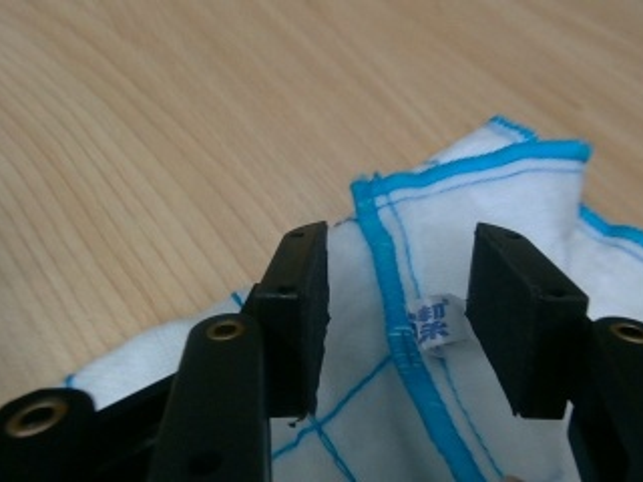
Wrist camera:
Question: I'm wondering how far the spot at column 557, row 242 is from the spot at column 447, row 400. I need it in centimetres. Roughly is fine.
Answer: 7 centimetres

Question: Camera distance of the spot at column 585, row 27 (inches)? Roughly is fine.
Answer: 9 inches

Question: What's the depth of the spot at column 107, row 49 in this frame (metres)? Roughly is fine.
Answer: 0.20 metres

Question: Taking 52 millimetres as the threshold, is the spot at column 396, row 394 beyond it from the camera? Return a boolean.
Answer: true

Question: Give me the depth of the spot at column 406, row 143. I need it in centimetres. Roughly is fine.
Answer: 18 centimetres

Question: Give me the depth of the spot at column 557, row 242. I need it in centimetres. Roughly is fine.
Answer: 15 centimetres

